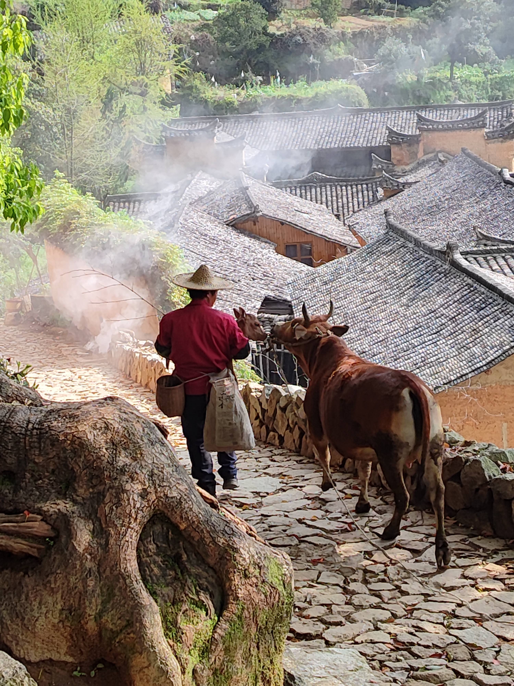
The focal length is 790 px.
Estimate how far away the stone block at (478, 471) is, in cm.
613.7
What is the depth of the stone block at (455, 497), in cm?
626.2
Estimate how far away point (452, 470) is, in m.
6.301
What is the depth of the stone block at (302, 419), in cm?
863.3
